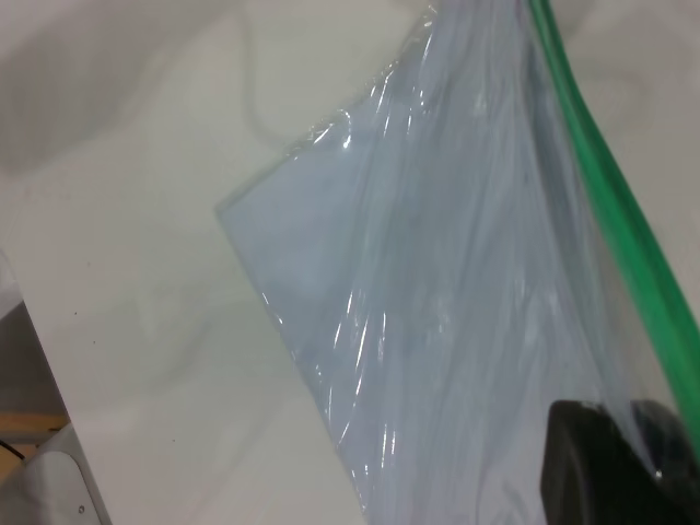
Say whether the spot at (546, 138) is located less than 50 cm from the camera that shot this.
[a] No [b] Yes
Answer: b
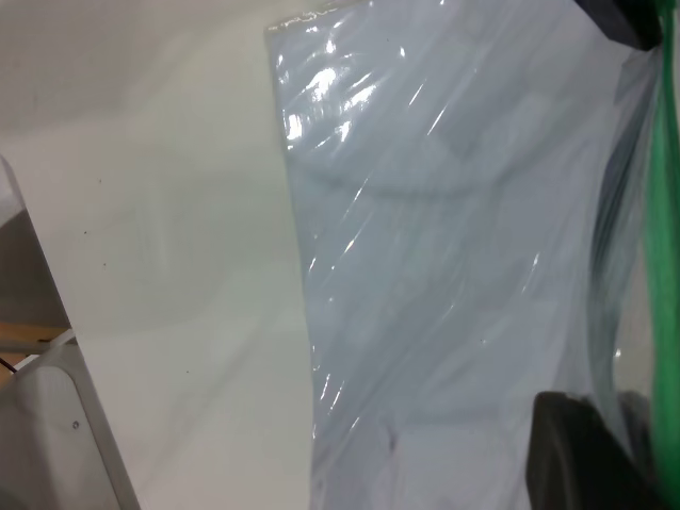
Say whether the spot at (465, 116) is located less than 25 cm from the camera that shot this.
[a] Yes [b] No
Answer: b
